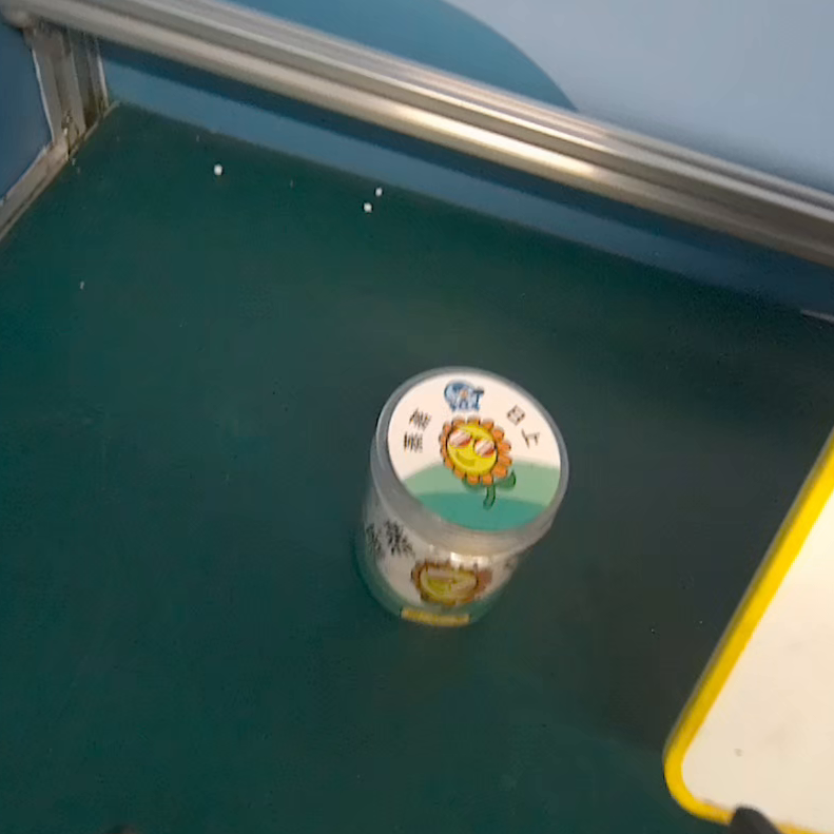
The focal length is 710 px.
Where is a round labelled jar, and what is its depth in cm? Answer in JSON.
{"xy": [465, 449], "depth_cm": 29.0}
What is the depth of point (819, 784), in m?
0.255
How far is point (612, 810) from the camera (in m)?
0.307
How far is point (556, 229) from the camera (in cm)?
53.0
